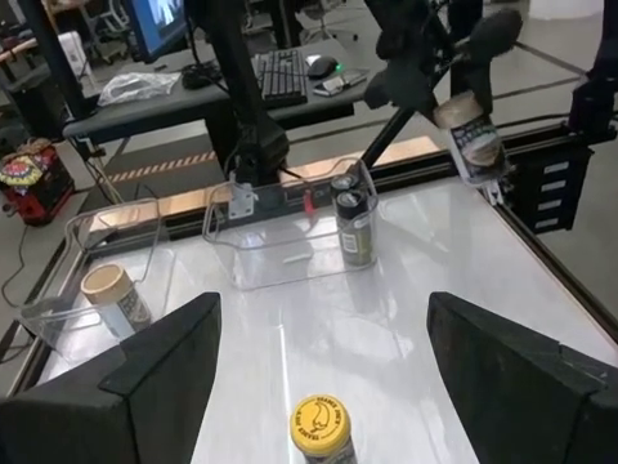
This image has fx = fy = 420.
How far do you have to raise or lower the gripper, in its own frame, to point straight at the yellow lid located at <319, 420> (millimetres)?
=> 202 mm down
How much approach distance remains between the fingertips and the yellow lid located at <319, 420> (millimetres)?
=> 171 mm
